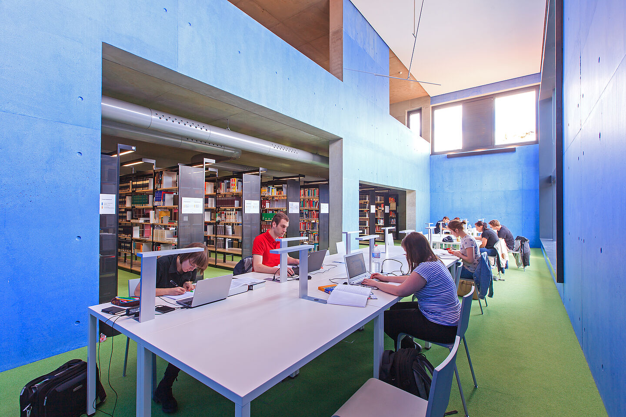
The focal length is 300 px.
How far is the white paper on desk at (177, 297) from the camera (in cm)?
230.7
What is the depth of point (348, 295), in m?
2.195
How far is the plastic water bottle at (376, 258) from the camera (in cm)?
368.6
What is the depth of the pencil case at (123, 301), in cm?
202.1
